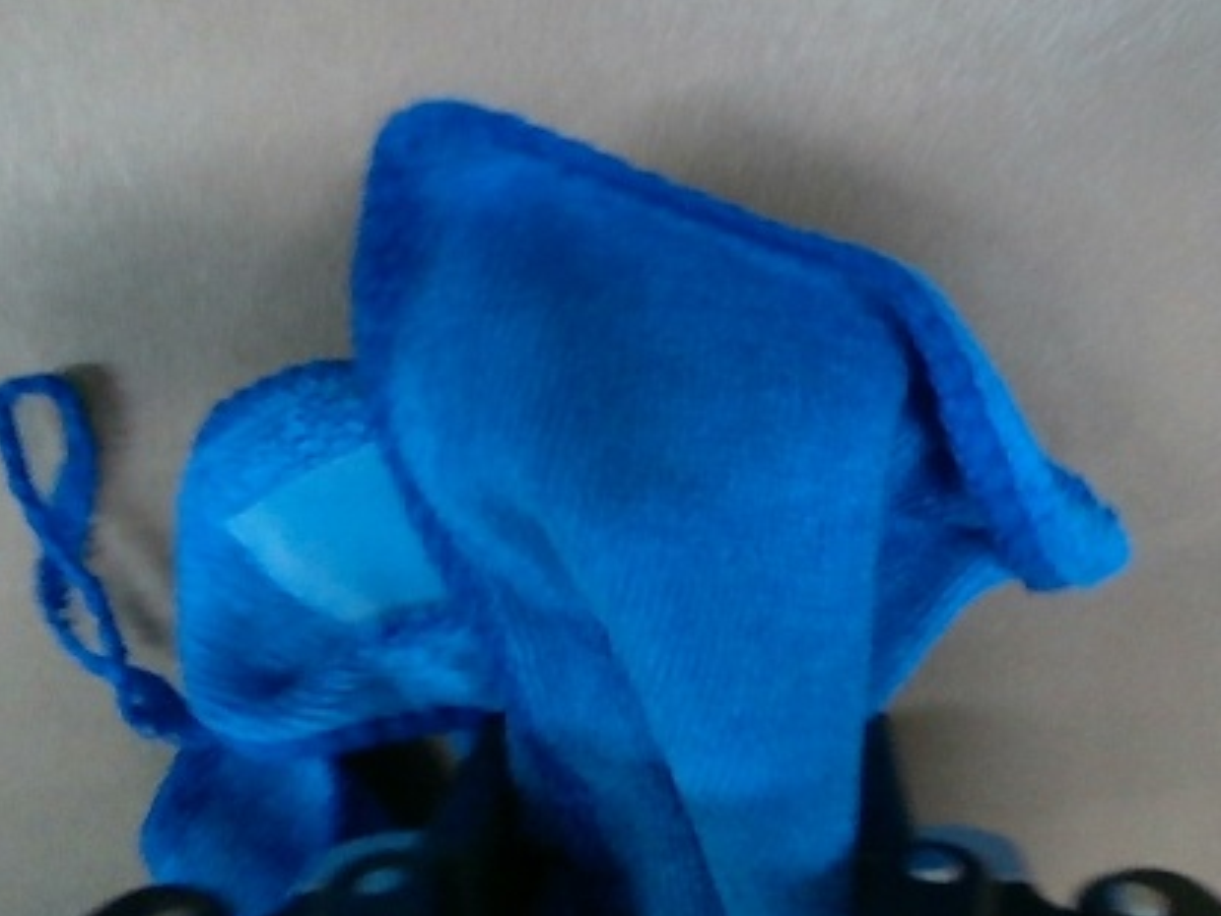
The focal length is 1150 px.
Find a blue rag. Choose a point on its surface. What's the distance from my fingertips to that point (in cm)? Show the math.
Where the fingertips would meet: pixel (685, 772), depth ≈ 16.4 cm
Blue rag: pixel (657, 468), depth ≈ 10.9 cm
Ahead = object depth - fingertip depth = 10.9 - 16.4 = -5.5 cm
Right of the fingertips ≈ 0.1 cm
Down from the fingertips ≈ -4.9 cm
Distance = sqrt(ahead^2 + right^2 + down^2) = sqrt((-5.5)^2 + 0.1^2 + (-4.9)^2) = 7.4 cm
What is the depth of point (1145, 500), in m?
0.142
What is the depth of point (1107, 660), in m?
0.146
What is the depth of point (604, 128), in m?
0.130
